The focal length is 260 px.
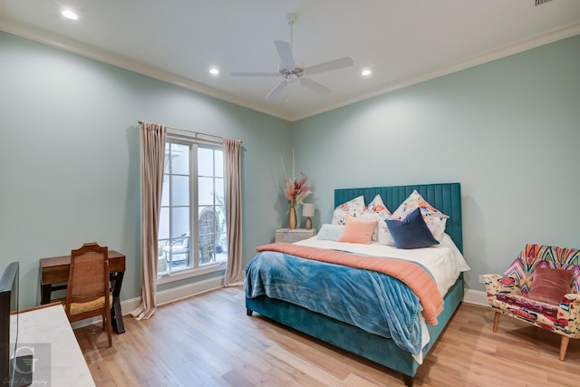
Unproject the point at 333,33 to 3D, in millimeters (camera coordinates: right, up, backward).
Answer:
(471, 1719, -2768)

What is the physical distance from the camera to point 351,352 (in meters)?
2.23

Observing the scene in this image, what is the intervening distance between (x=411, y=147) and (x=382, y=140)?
47cm

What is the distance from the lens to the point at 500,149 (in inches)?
124

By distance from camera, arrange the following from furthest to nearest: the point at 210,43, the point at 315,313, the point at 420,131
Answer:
the point at 420,131 → the point at 210,43 → the point at 315,313

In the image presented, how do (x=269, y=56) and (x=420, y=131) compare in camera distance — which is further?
(x=420, y=131)

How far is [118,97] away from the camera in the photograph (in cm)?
318

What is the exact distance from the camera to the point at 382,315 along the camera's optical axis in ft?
6.32

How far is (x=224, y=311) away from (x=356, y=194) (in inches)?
105

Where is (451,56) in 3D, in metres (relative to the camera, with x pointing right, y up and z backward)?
(2.05, 1.73, -3.27)

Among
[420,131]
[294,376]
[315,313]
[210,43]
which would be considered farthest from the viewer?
[420,131]

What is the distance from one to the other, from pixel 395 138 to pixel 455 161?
90 centimetres

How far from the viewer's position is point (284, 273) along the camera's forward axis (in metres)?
2.62

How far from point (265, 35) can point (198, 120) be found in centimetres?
170

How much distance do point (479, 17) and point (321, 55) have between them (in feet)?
5.34

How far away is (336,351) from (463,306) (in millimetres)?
1967

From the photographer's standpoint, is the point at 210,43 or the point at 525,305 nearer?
the point at 525,305

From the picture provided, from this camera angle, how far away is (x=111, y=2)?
7.57 feet

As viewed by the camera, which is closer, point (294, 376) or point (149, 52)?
point (294, 376)

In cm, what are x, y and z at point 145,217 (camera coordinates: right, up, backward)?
(-180, -30, -322)

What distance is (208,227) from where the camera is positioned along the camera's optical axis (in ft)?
13.4

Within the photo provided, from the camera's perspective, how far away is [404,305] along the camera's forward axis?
184 cm

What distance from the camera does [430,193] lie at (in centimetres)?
357
